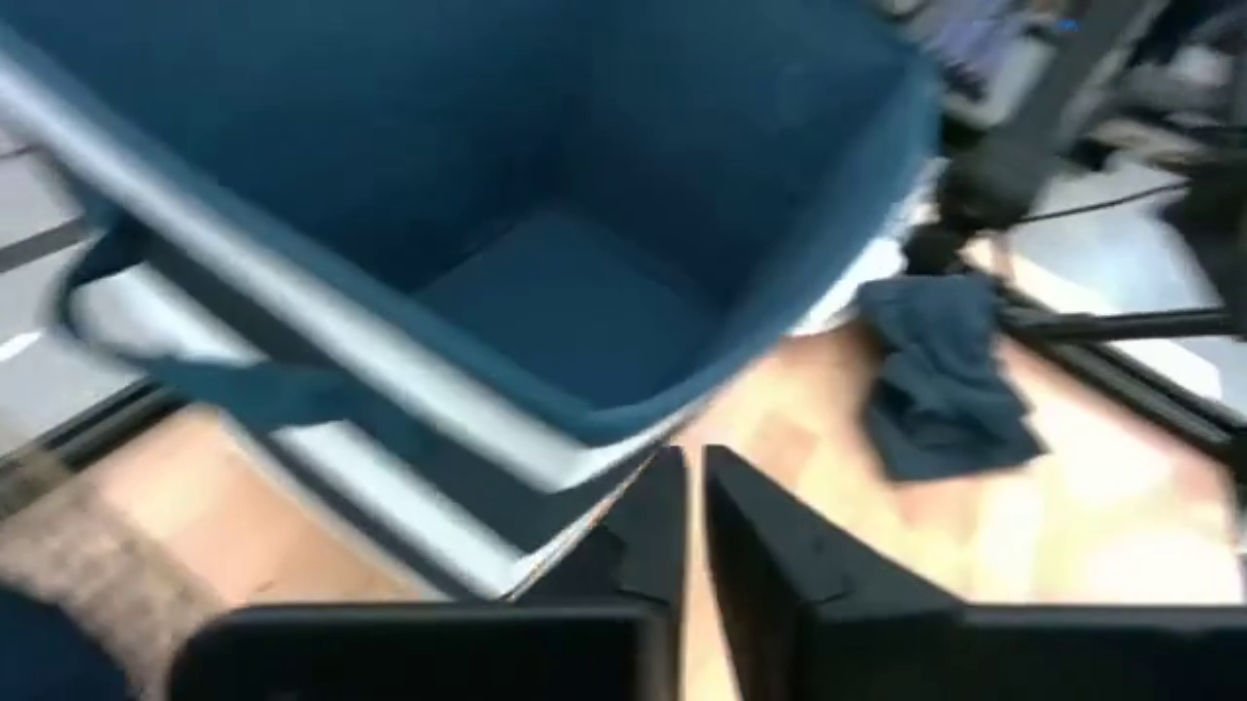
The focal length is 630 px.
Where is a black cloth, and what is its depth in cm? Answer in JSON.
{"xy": [945, 409], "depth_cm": 52.2}
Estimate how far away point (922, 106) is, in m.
0.348
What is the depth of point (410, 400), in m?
0.174
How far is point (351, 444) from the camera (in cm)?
23.8
